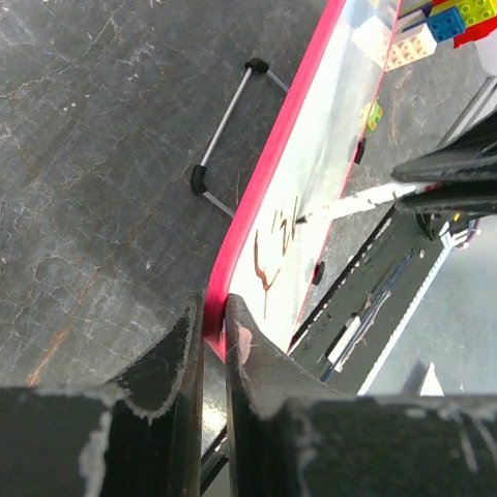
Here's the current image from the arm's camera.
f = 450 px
Input: If the gripper were to line up with the marker, would it shift left or right?
Output: The marker is positioned to the gripper's right.
Input: Is the marker still farther away than 59 mm along the line the tool tip is pointing? Write 1 for yes and 0 for no.
Output: 1
